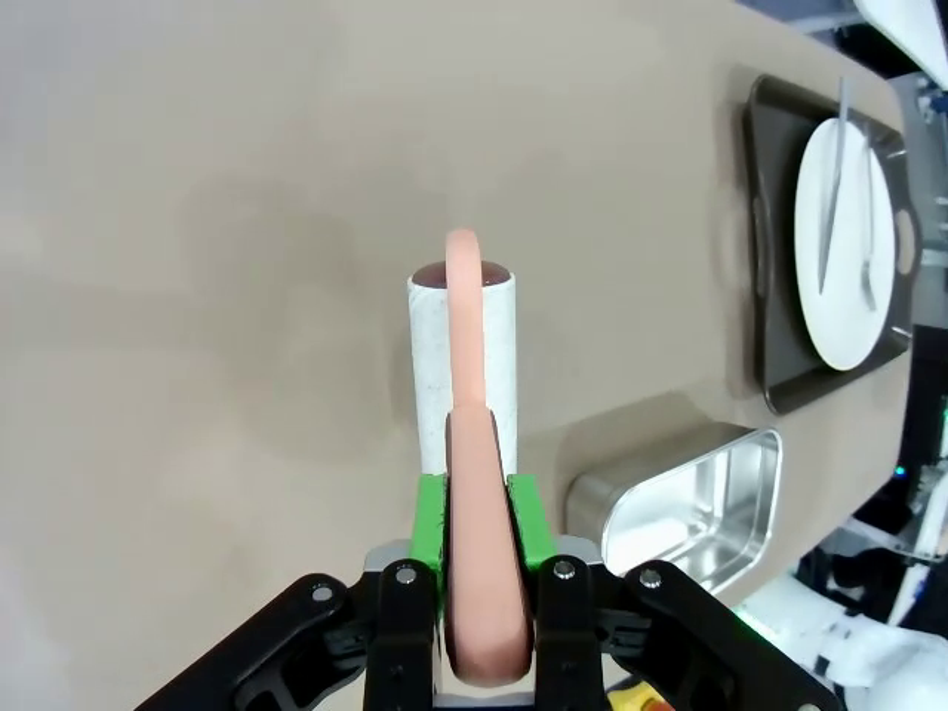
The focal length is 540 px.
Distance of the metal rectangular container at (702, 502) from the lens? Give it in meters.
Looks like 0.419m.

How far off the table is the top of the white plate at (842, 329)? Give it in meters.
Its top is 0.025m up.

